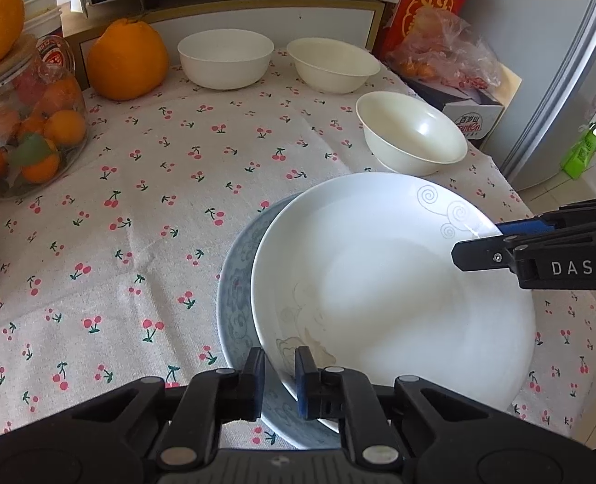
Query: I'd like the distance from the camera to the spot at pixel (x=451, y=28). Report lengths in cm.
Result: 58.9 cm
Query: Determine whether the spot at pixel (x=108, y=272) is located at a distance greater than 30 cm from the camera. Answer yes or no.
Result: No
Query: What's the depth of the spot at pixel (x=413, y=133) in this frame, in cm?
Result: 34.6 cm
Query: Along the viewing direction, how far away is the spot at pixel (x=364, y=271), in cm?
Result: 20.5 cm
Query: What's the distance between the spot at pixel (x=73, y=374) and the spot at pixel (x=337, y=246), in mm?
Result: 186 mm
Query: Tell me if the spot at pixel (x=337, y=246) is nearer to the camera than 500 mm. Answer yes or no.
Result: Yes
